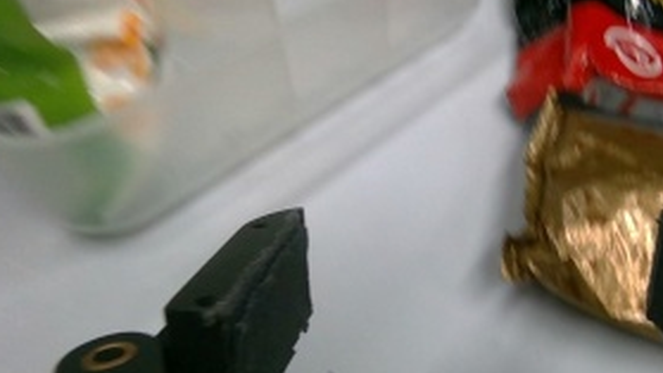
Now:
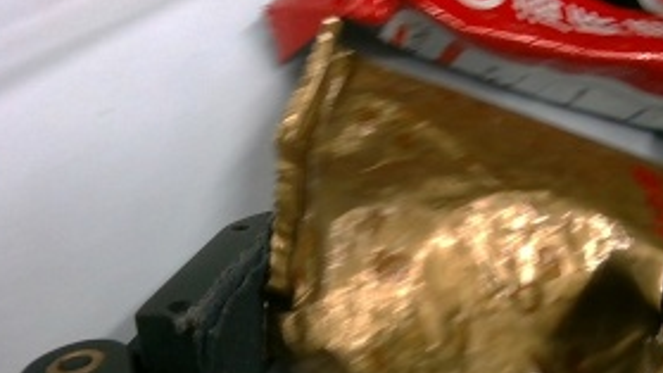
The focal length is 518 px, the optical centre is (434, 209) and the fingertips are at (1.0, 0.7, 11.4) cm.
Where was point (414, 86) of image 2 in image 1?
[605, 127]
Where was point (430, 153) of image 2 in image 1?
[616, 161]
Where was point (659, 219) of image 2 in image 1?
out of view
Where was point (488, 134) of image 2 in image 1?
[654, 149]
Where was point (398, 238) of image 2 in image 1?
[598, 207]
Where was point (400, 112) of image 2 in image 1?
[596, 141]
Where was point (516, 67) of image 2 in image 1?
out of view
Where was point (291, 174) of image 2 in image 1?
[534, 179]
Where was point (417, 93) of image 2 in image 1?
[607, 130]
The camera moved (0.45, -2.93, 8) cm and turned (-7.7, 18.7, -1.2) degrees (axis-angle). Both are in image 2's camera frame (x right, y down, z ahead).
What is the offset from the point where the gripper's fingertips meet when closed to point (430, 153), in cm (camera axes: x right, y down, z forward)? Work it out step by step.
In image 1: (616, 161)
Lens distortion: small
Corrected for the turn = (616, 161) rotated by (7.7, -18.7, 1.2) degrees = (443, 96)
Shift in y = 96 − 153 = -57 px
Pixels from centre = 96 − 209 = -113 px
Depth = (focal length × move down − pixels from centre × move ahead) / shift = (518 × (-2.93) − (-113) × 8) / (-57) = (-1517.74 − (-904)) / (-57) = -613.74 / (-57) = 10.8 cm
Right of the camera = (x − centre x) × depth / focal length = (430 − 434) × 10.8 / 518 = -0.1 cm
Down from the camera = (y − centre y) × depth / focal length = (153 − 209) × 10.8 / 518 = -1.2 cm
Offset = (right, down, depth) − fingertips = (-0.1, -1.2, 10.8) − (1.0, 0.7, 11.4) = (-1.1, -1.9, -0.6) cm
Would the fingertips close on that exact spot? no
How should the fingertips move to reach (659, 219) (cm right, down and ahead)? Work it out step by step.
In image 1: out of view, so can't triangulate
Estimated depth ≈ 11.7 cm
Right of the camera = (x − centre x) × depth / focal length = (659 − 434) × 11.7 / 518 = 5.1 cm
Down from the camera = (y − centre y) × depth / focal length = (219 − 209) × 11.7 / 518 = 0.2 cm
Offset = (right, down, depth) − fingertips = (5.1, 0.2, 11.7) − (1.0, 0.7, 11.4) = (4.1, -0.5, 0.3) cm
Would the fingertips close on that exact spot? maybe
